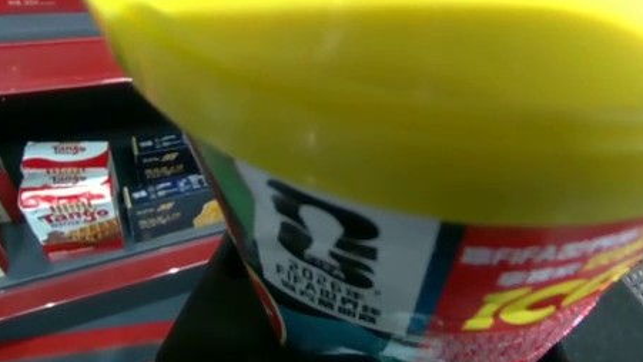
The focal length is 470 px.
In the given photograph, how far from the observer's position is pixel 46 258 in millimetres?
697

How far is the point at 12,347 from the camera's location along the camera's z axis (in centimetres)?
98.3

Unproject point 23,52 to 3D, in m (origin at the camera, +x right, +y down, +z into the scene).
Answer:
(-0.236, -0.103, 0.385)

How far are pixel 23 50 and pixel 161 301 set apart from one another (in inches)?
31.44

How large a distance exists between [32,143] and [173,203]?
193 mm

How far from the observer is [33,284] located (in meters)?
0.68

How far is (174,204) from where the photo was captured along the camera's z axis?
695 mm

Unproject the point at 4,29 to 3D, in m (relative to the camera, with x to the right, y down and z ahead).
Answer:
(-0.249, -0.121, 0.383)

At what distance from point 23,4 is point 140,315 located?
0.81 m

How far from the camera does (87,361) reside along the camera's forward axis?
1.00 meters

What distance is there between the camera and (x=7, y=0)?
38.1 cm

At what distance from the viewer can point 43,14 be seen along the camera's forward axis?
398mm

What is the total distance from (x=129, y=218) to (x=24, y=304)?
0.18m

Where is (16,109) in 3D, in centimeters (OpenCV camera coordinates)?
(-46.4, -11.2, 74.7)

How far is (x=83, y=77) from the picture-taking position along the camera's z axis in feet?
1.36

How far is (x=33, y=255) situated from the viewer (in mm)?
695
